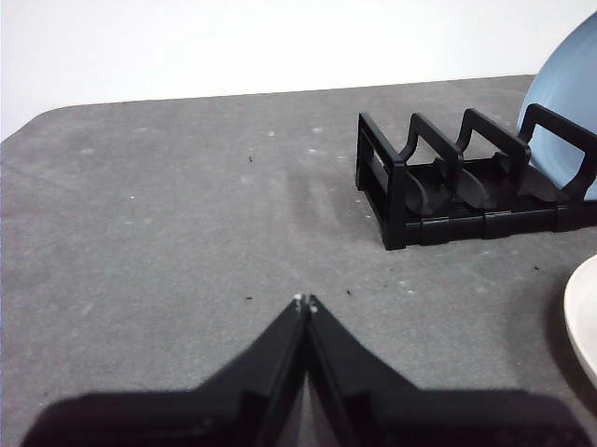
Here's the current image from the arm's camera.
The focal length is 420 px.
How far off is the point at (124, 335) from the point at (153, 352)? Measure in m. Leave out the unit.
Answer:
0.03
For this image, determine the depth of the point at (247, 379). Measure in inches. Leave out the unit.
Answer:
3
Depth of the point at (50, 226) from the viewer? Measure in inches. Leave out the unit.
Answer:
16
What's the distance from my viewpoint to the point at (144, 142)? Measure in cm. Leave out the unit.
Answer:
57
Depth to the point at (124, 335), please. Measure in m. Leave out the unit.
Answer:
0.28
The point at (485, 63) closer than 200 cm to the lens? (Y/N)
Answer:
Y
